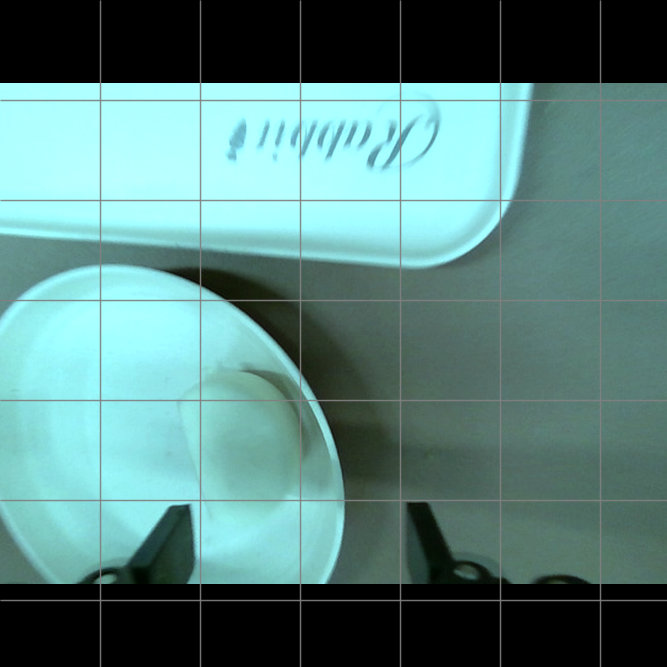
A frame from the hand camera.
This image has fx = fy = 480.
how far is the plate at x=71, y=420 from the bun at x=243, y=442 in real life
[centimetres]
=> 10.5 cm.
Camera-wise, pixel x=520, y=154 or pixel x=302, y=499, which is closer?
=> Pixel x=520, y=154.
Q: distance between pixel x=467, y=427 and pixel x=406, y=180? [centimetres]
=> 10.6 cm.
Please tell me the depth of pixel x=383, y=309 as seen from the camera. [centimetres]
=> 20.3 cm.
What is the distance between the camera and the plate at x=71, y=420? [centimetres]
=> 25.4 cm.
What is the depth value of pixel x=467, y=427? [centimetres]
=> 20.4 cm.
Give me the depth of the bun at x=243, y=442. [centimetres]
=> 22.3 cm.
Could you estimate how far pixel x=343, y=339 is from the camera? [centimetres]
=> 21.0 cm.
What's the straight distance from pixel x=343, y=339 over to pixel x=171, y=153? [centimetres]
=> 11.1 cm.
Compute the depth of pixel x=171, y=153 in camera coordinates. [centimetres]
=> 20.9 cm.
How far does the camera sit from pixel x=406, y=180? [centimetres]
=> 18.7 cm.
